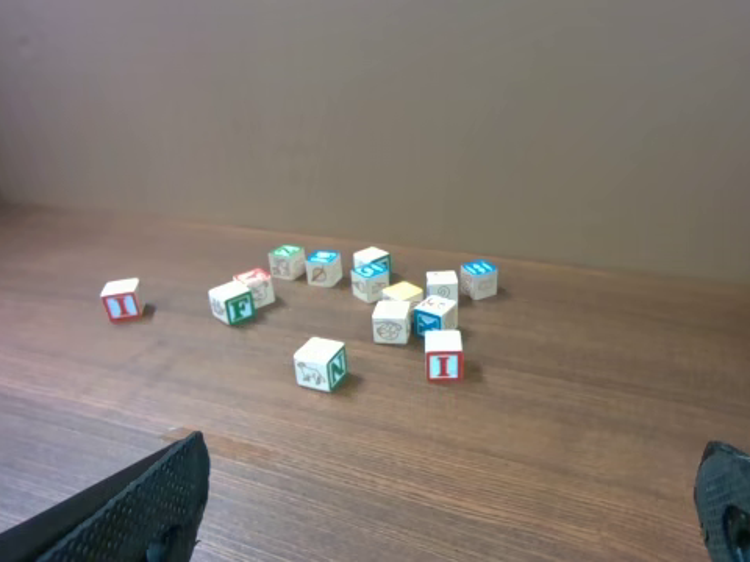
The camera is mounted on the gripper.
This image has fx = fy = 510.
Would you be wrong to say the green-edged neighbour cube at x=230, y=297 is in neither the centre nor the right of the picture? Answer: No
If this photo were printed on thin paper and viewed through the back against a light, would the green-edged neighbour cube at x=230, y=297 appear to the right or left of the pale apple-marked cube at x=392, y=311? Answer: Right
